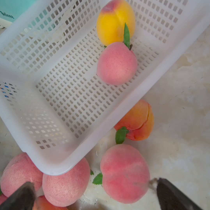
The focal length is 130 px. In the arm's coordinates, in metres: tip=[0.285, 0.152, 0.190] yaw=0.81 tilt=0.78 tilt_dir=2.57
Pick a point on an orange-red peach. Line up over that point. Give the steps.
Orange-red peach: at (137, 121)
Where the gripper would land: (109, 172)
Gap right in the picture ≈ 0.046 m
Gap up in the picture ≈ 0.072 m
Picture right, in the arm's axes = (cos(yaw), sin(yaw)) = (cos(0.81), sin(0.81)) = (0.689, 0.724)
Picture up, in the arm's axes = (-sin(yaw), cos(yaw)) = (-0.724, 0.689)
Move = gap right * picture right + gap up * picture up = 0.046 * (0.689, 0.724) + 0.072 * (-0.724, 0.689) = (-0.020, 0.083) m
Goal = tip + move = (0.285, 0.152) + (-0.020, 0.083) = (0.265, 0.235) m
Distance to move = sqrt((-0.020)^2 + 0.083^2) = 0.085 m
Lined up before moving (within 0.02 m)? 0.085 >= 0.02, so no
